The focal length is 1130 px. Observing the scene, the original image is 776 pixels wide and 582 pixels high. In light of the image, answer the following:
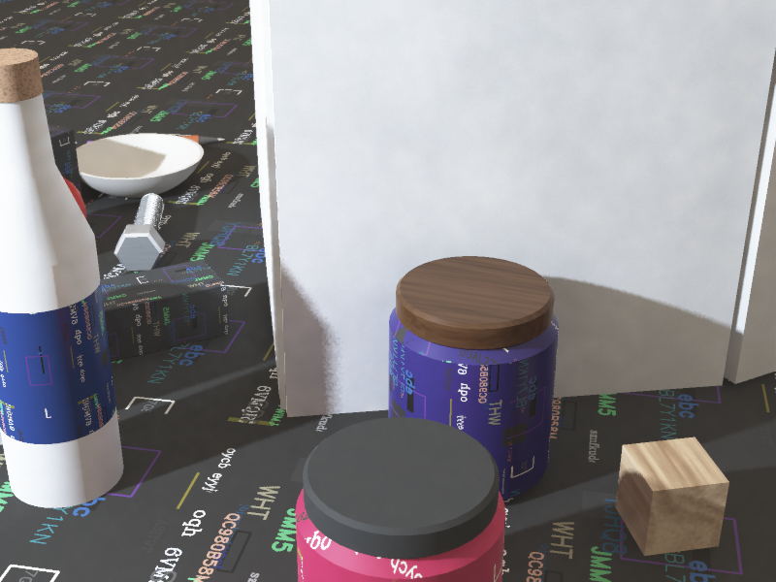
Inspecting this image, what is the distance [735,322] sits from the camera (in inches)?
26.93

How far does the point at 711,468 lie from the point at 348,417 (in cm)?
21.4

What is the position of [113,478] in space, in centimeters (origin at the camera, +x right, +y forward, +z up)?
(-14.7, 60.4, -10.0)

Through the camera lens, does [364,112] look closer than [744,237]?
Yes

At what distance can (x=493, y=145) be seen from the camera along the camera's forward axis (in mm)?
608

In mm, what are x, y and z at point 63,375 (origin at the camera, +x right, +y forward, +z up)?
(-160, 558, -42)

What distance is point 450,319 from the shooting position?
0.547 m

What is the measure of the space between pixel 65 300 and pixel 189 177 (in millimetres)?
486

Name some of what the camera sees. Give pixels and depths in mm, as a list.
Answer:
- bolt (143, 237): 829 mm

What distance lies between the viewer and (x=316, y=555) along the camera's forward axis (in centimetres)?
44.6

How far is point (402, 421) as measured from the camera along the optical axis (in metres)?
0.493

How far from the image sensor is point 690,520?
0.552 m

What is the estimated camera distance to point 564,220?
63.4cm

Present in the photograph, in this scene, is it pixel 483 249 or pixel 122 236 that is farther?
pixel 122 236

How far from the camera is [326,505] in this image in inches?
17.31

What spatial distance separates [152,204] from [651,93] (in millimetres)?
441

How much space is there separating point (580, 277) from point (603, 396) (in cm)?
8.3

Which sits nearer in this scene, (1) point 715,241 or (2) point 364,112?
(2) point 364,112
